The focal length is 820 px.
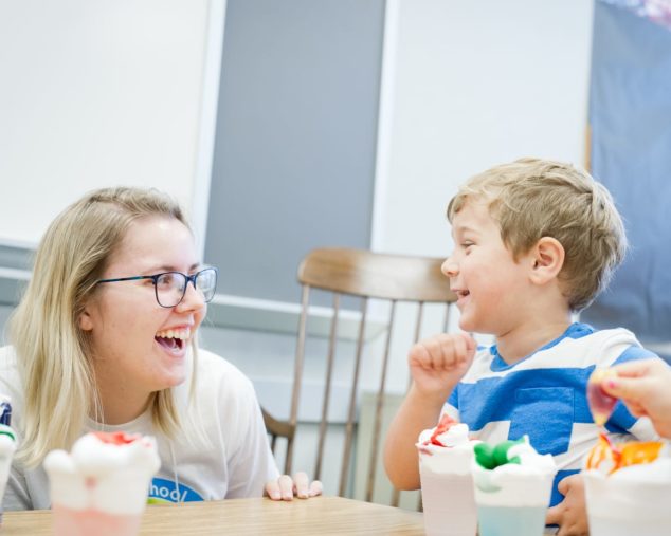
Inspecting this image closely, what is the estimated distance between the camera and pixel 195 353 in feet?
4.53

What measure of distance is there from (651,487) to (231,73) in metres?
1.83

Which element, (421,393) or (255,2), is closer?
(421,393)

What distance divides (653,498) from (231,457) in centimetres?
93

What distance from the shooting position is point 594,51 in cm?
299

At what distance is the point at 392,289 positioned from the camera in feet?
6.44

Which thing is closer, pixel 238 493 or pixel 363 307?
pixel 238 493

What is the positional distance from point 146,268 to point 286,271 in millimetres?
1077

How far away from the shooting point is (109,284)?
127 cm

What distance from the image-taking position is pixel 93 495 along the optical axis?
57cm

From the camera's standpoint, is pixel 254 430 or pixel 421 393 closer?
pixel 421 393

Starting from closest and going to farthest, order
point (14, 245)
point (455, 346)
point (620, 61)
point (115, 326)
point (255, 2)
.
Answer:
1. point (455, 346)
2. point (115, 326)
3. point (14, 245)
4. point (255, 2)
5. point (620, 61)

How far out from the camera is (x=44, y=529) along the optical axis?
2.64ft

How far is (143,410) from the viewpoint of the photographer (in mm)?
1338

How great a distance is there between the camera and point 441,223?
263 centimetres

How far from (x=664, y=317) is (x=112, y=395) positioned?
2366 millimetres

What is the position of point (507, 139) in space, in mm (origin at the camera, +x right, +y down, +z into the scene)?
(585, -439, 2791)

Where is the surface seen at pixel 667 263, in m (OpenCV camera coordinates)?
(1.25, -0.02, 3.10)

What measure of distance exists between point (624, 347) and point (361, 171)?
1.48 m

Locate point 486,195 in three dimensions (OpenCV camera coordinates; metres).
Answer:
(0.24, -0.11, 1.29)

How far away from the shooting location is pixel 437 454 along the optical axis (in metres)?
0.77

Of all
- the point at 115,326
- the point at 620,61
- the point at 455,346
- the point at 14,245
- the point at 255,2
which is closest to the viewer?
the point at 455,346

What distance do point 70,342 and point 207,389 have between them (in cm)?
26
